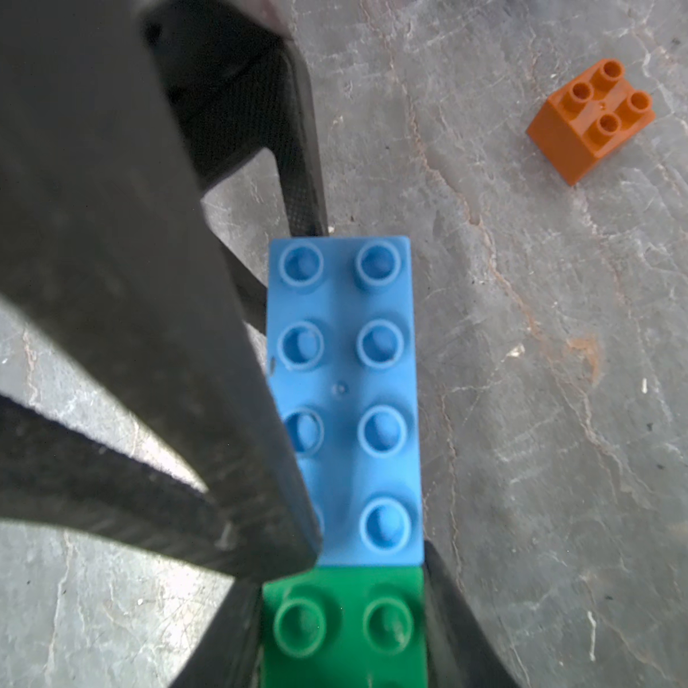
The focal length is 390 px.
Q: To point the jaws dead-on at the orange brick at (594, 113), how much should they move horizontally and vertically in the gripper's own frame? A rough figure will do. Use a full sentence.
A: Aligning the claw with the orange brick at (594, 113) in the tool frame takes 0.10 m right and 0.10 m up.
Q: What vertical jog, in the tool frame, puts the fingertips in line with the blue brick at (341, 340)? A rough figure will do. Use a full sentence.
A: The up/down move of the end effector in its own frame that lines it up with the blue brick at (341, 340) is 0.05 m up.
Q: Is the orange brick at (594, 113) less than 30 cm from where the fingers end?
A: yes
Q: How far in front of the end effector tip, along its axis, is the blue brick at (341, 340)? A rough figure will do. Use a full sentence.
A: The approach-axis offset between the TCP and the blue brick at (341, 340) is 0.01 m.
